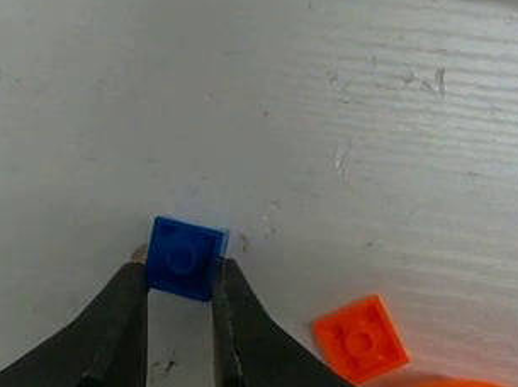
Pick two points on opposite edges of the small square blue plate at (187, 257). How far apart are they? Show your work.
True span ≈ 1.6 cm
Edge pixels: (175, 294), (191, 224)
Apparent span = sqrt((191 - 175)^2 + (294 - 224)^2) = 72 px
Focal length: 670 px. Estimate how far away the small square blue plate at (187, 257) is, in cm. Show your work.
Depth = focal length * true span / apparent span = 670 * 1.6 / 72 = 14.9 cm
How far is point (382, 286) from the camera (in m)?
0.149
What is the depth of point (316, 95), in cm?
15.3
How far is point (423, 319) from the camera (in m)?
0.147
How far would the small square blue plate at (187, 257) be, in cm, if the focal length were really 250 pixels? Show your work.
Depth = focal length * true span / apparent span = 250 * 1.6 / 72 = 5.6 cm
